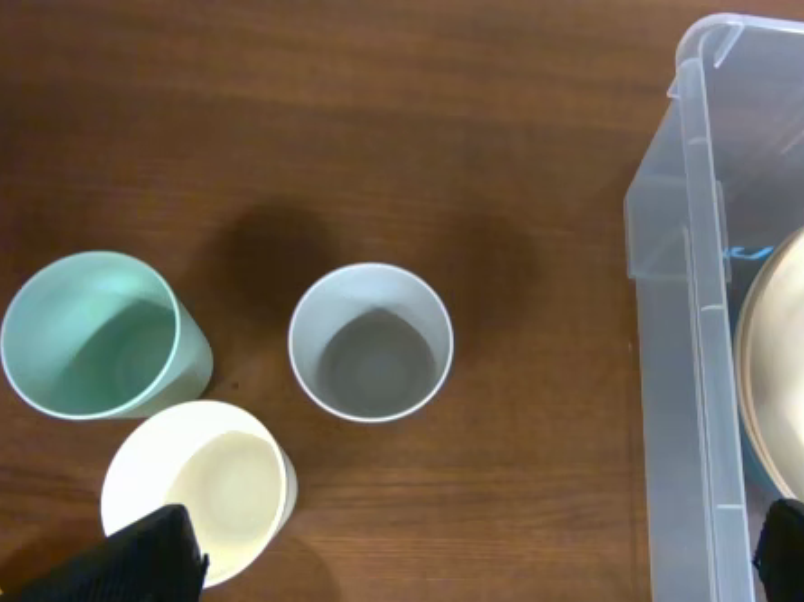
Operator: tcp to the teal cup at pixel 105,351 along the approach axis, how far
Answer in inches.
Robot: To be level with the teal cup at pixel 105,351, the gripper must still advance 8.6 inches.
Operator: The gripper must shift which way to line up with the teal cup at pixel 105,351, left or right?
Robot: Measured against the claw, the teal cup at pixel 105,351 lies left.
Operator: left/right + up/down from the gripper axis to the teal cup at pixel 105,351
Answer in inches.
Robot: In the end effector's frame, pointing the fingers straight at the teal cup at pixel 105,351 calls for a shift of 8.4 inches to the left and 3.4 inches down.
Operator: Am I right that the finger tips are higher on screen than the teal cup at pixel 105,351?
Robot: No.
